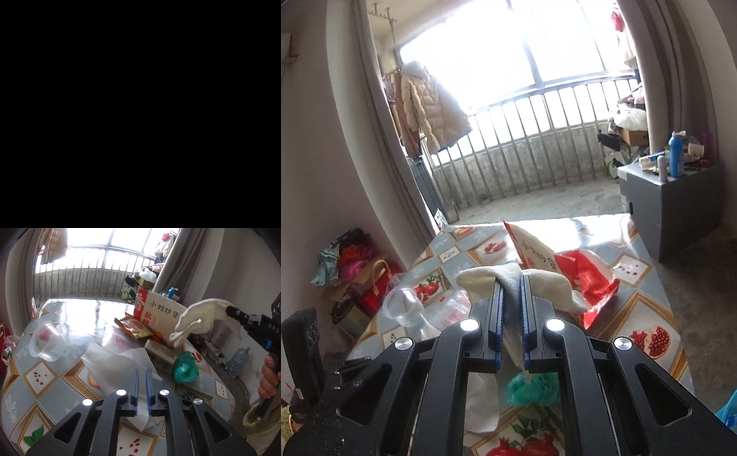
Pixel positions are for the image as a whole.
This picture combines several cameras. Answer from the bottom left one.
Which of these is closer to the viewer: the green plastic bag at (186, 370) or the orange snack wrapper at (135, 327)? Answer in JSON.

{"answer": "green plastic bag"}

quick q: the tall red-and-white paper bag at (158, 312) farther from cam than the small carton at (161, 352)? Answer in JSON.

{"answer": true}

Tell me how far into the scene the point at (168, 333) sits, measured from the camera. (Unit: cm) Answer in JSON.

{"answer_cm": 30.3}

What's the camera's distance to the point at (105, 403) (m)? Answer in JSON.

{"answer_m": 0.065}

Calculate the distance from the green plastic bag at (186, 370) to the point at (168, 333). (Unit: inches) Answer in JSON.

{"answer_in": 5.3}

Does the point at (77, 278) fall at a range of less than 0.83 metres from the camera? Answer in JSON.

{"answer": false}

